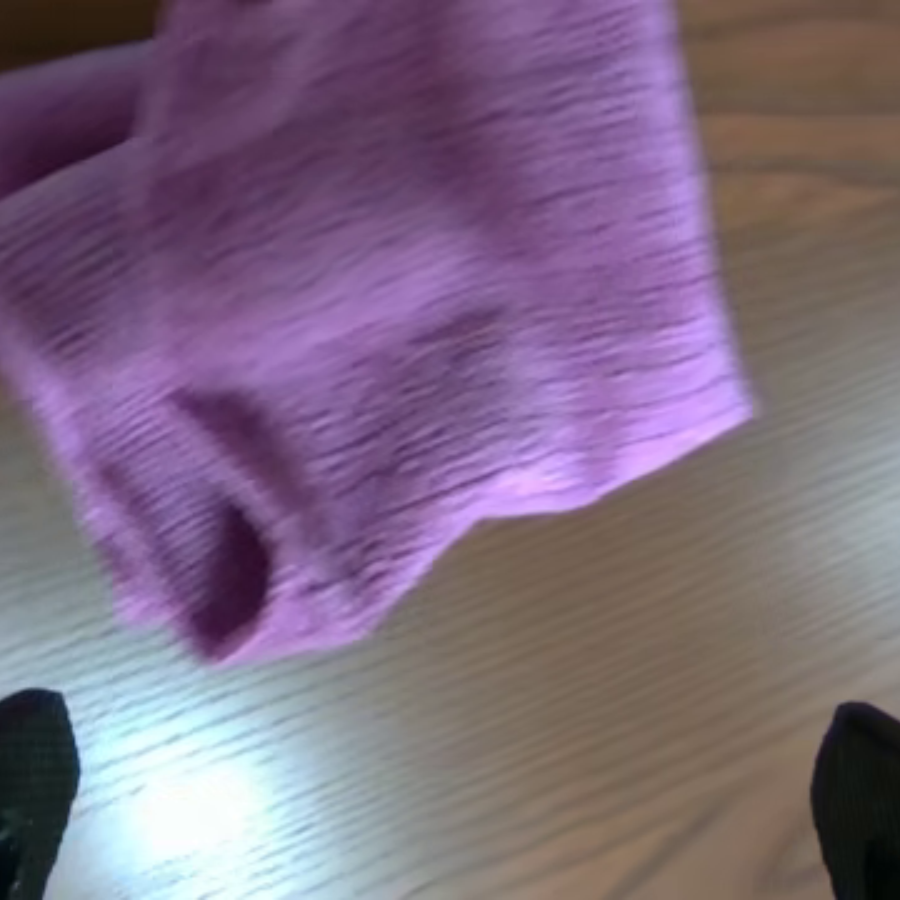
### Which way, and how far, should the hand shift sideways to be centered on the purple cloth seen at (323, 253) (inches)? Reply in plain English.
My estimate is 0.7 in to the left.

### Given the wrist camera frame, should the end effector be moved up or down to point directly at the purple cloth seen at (323, 253)? Reply in plain English.
Looks like up.

### Tell me the along-axis distance from the gripper's tips to the purple cloth seen at (323, 253). I need it in inches. Reply in plain English.
Something like 2.7 in.

